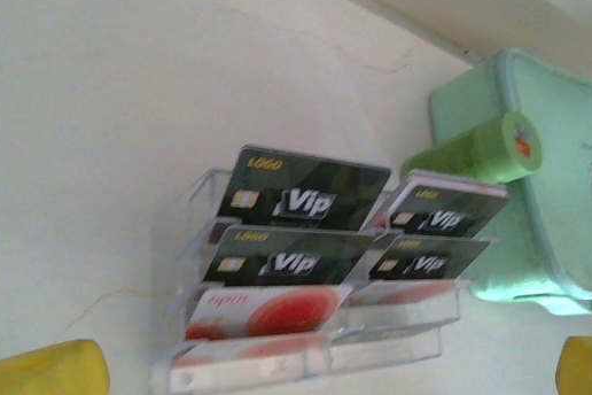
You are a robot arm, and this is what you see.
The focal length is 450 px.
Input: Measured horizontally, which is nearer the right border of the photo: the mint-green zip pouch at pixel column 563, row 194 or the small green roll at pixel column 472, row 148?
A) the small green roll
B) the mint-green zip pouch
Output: B)
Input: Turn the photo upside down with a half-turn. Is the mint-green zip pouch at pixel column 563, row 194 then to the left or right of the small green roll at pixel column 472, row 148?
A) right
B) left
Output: B)
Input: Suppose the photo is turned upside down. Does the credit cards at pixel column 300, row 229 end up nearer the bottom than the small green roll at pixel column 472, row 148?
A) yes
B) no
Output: B)
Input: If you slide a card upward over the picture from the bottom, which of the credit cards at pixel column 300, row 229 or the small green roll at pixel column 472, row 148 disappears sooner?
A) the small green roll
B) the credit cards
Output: B)
